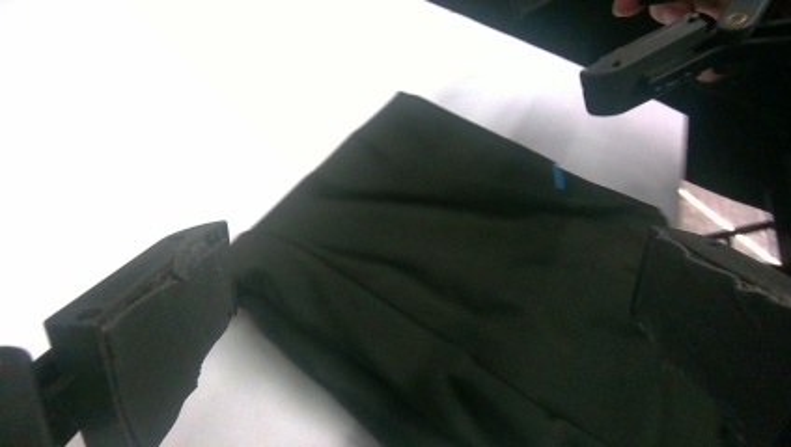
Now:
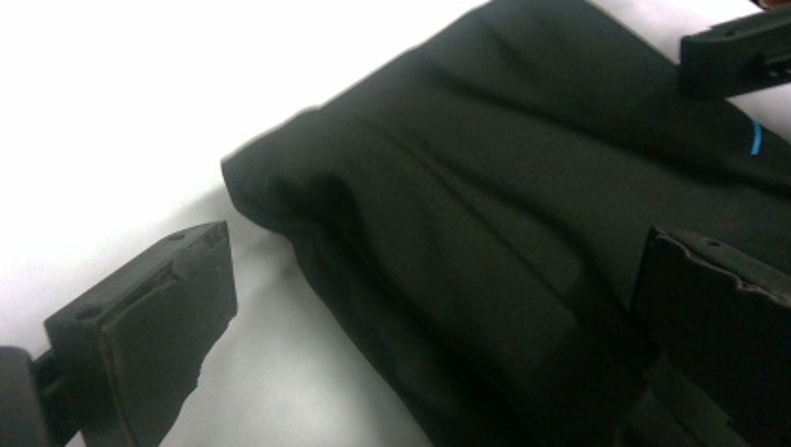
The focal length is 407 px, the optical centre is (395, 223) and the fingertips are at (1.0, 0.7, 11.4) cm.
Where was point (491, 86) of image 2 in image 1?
[368, 186]
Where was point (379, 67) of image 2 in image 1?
[286, 194]
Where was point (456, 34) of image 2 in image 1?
[340, 155]
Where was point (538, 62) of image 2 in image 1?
[401, 158]
